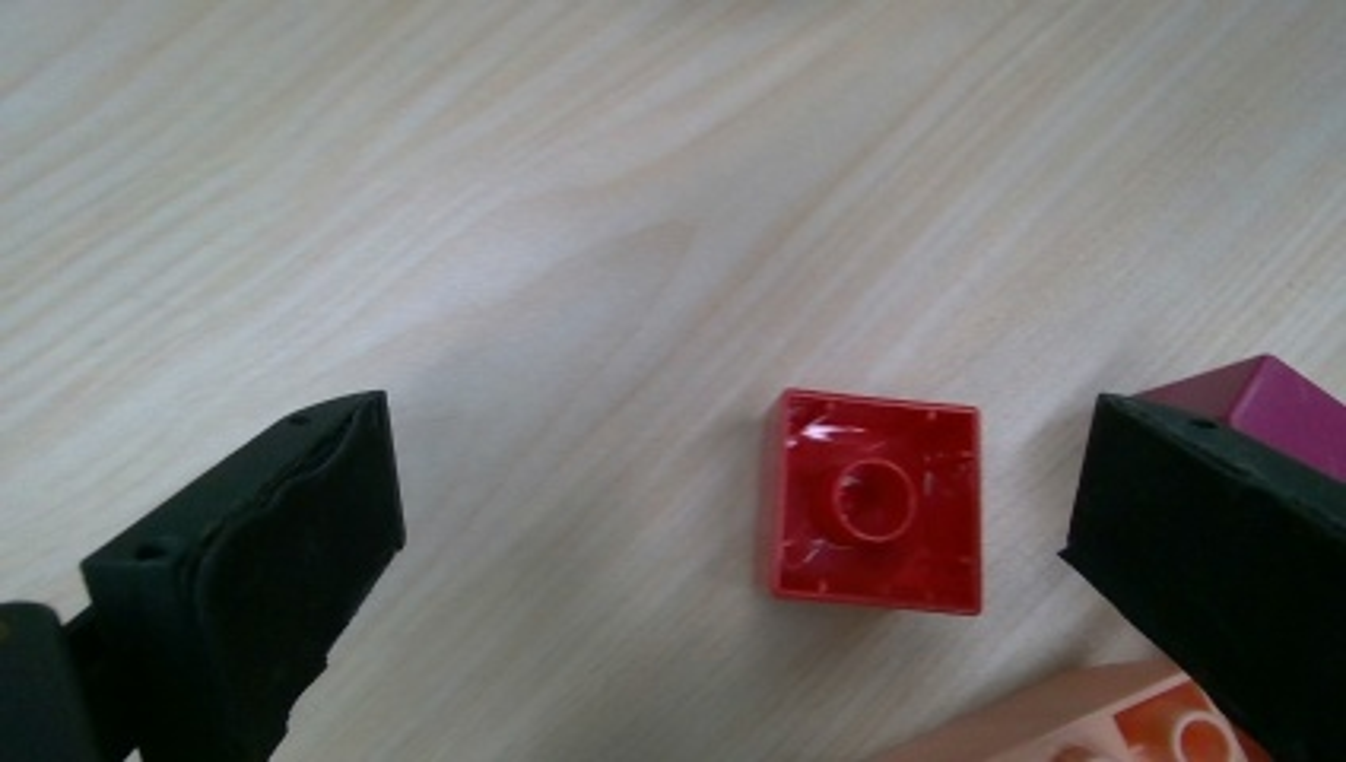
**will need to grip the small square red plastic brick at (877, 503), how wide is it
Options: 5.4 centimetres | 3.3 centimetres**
3.3 centimetres

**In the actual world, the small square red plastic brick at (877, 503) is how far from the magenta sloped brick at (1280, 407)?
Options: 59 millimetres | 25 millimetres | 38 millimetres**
59 millimetres

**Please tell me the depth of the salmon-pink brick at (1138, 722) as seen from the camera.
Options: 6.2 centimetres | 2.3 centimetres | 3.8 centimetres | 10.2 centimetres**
10.2 centimetres

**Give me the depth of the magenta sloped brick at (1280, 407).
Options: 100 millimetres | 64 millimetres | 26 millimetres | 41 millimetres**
100 millimetres

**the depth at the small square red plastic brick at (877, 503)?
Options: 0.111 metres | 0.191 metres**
0.111 metres

